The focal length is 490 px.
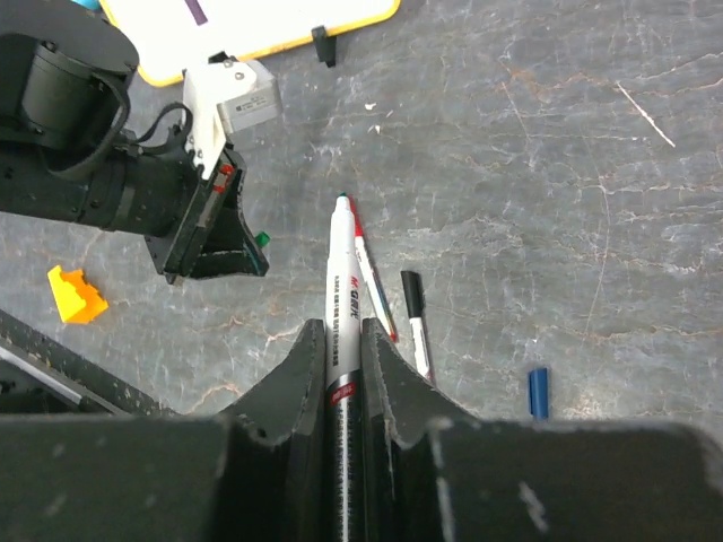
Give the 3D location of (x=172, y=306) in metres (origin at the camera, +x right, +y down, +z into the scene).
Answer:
(-0.201, 0.038, 0.513)

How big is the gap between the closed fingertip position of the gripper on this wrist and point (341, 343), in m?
0.021

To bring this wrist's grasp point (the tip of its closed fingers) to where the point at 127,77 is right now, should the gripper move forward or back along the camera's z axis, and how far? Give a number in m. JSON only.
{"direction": "forward", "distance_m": 0.088}

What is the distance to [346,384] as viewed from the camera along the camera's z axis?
11.7cm

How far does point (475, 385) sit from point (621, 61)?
11.27 inches

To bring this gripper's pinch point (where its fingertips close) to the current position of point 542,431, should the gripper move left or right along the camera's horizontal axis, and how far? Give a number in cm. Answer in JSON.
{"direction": "right", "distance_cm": 1.7}

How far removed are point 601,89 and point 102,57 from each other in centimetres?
36.1

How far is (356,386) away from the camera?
0.387ft

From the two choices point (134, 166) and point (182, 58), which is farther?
point (182, 58)

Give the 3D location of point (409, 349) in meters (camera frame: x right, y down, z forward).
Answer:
(0.041, 0.067, 0.418)

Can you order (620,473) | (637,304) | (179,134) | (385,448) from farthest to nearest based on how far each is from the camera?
(637,304) > (179,134) > (385,448) > (620,473)

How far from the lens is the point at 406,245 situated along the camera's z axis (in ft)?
1.423

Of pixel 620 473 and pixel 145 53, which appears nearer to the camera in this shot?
pixel 620 473

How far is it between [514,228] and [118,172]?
296 millimetres

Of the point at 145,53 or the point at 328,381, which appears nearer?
the point at 328,381

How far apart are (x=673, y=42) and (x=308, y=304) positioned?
0.368 m

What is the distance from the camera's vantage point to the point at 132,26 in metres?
0.500

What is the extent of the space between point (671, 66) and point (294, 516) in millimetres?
447

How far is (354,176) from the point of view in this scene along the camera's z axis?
0.461 m

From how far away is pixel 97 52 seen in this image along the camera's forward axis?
229 millimetres

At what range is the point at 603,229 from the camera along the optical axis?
0.381 meters

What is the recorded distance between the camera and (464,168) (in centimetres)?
42.6

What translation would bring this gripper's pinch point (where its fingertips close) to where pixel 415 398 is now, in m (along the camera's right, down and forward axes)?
(0.014, 0.005, -0.063)

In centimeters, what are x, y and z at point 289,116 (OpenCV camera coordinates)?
(-7.3, -15.7, 49.6)

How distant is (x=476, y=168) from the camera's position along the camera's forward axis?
1.384 ft

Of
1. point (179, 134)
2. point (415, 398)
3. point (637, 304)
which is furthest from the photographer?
point (637, 304)

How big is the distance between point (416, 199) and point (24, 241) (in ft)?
1.676
